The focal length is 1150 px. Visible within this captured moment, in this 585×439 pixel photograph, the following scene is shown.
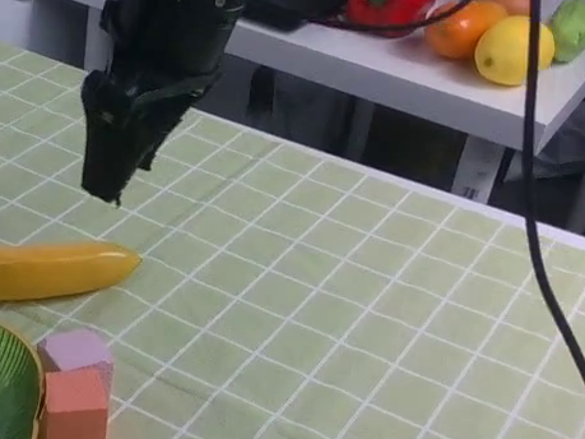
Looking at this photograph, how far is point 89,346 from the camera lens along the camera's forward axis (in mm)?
639

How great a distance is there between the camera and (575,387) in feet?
2.51

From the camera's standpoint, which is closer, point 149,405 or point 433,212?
point 149,405

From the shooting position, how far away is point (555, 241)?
0.93 metres

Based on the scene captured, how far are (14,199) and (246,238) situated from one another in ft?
0.56

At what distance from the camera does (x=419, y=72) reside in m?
1.15

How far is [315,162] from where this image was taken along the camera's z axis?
96.5 centimetres

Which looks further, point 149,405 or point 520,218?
point 520,218

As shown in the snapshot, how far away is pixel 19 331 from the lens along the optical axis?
2.279 ft

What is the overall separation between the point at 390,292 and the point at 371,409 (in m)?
0.13

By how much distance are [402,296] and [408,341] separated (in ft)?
0.17

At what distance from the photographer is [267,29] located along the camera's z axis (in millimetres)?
1185

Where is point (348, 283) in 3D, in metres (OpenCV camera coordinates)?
(0.039, 0.045, 0.817)

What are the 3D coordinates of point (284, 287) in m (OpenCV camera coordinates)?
(-0.005, 0.047, 0.799)

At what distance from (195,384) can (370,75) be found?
0.53 metres

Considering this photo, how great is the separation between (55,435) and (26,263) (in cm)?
14.7

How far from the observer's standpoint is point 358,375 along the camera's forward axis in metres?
0.73

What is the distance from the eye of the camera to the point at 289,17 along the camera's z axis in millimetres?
1192

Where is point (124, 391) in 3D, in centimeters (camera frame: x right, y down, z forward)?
(-9.8, 10.1, 67.0)

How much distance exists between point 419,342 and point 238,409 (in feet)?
0.49
